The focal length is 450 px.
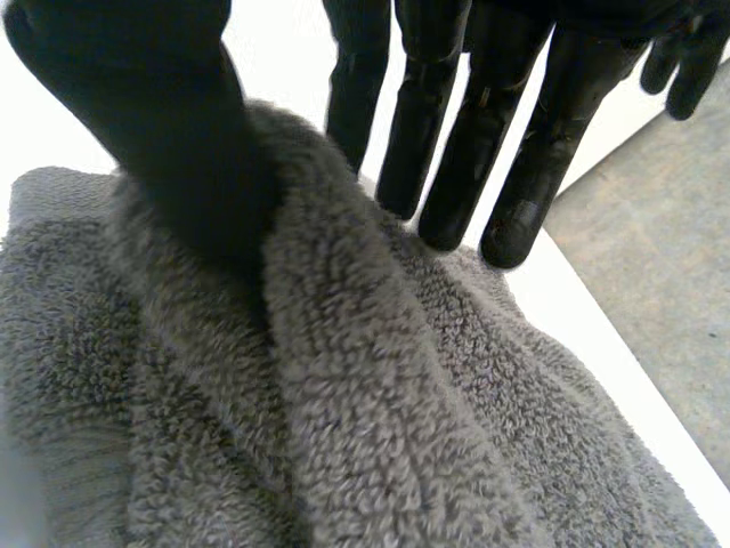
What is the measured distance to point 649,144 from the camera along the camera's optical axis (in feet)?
2.522

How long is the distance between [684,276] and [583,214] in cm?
21.0

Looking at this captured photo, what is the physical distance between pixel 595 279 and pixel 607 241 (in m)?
0.069

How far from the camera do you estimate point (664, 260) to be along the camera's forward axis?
2.256 ft

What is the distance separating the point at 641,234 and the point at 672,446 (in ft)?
1.170

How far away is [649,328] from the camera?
671mm

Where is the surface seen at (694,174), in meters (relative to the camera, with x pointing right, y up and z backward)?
(0.523, 0.151, -0.698)

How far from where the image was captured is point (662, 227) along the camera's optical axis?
27.86 inches

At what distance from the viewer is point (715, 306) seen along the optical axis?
24.30 inches

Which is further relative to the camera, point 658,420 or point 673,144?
point 673,144

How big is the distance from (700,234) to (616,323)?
17.7 cm

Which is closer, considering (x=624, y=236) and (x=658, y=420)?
(x=658, y=420)

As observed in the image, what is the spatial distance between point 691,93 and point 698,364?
557 millimetres

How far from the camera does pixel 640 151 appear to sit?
777 millimetres

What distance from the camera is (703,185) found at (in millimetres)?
683

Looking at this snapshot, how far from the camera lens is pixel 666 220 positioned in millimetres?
705

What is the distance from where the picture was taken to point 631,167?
0.780 metres

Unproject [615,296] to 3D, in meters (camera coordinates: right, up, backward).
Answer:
(0.413, -0.042, -0.725)

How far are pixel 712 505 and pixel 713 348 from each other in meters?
0.219

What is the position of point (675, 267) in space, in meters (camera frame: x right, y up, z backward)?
(0.475, 0.004, -0.671)
